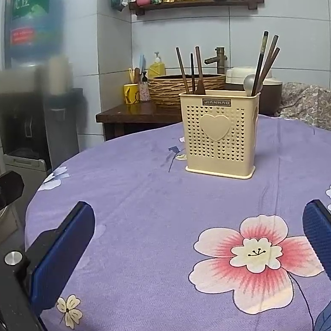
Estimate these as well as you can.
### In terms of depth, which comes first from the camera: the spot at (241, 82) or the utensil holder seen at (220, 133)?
the utensil holder seen at (220, 133)

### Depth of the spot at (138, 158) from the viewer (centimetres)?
roughly 60.2 centimetres

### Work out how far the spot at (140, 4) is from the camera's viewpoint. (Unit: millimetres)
roughly 1263 millimetres

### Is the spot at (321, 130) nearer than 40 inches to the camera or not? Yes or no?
yes

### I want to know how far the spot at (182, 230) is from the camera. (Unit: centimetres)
roughly 34.8 centimetres

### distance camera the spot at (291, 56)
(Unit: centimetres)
roughly 123.3 centimetres

